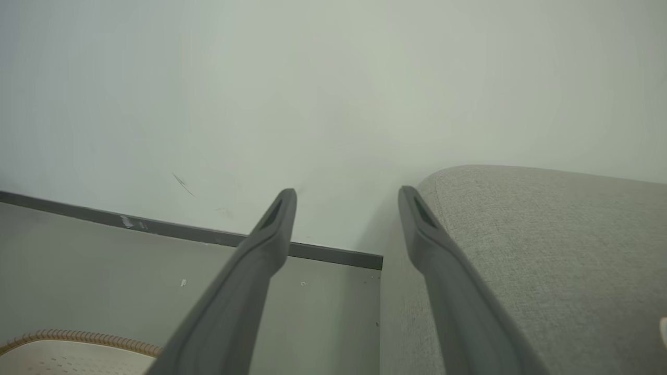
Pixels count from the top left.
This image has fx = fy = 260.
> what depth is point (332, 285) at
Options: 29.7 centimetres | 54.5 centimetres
54.5 centimetres
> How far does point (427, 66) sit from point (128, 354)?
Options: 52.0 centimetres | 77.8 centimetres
52.0 centimetres
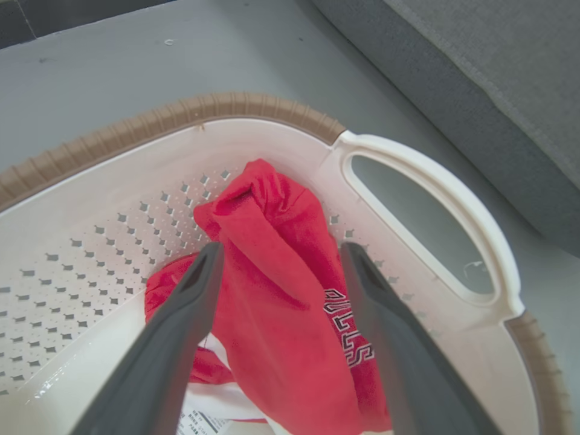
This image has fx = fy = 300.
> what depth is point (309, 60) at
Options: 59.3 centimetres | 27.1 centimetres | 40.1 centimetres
40.1 centimetres
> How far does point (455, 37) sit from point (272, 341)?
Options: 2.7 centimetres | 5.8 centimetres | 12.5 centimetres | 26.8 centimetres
26.8 centimetres
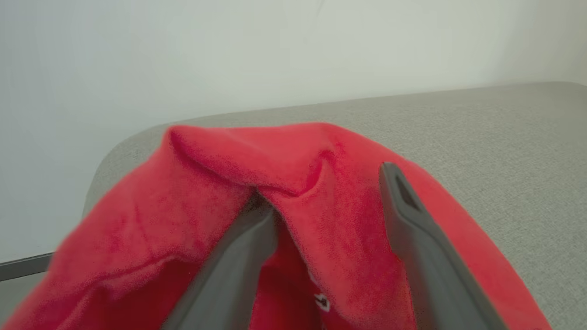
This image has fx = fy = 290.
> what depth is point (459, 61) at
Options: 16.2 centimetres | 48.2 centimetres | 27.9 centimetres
48.2 centimetres
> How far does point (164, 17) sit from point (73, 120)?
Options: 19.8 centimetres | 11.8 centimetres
19.8 centimetres
